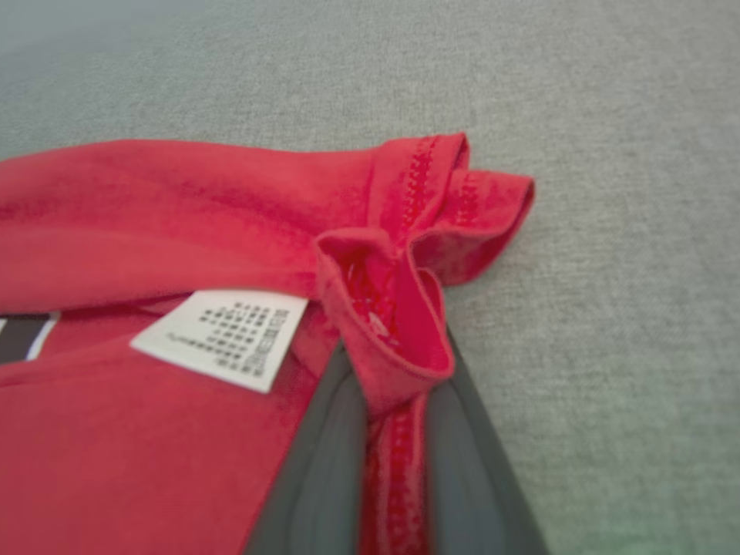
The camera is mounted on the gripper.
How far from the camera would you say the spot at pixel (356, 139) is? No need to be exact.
0.13 m

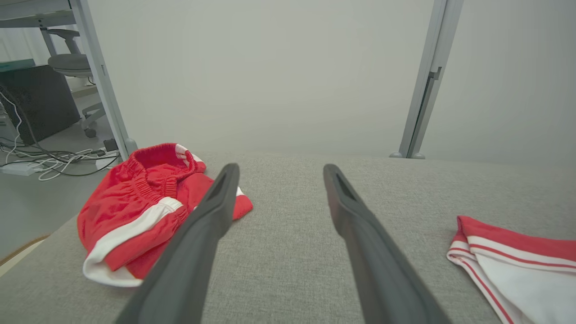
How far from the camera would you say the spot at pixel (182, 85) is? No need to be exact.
0.70 m

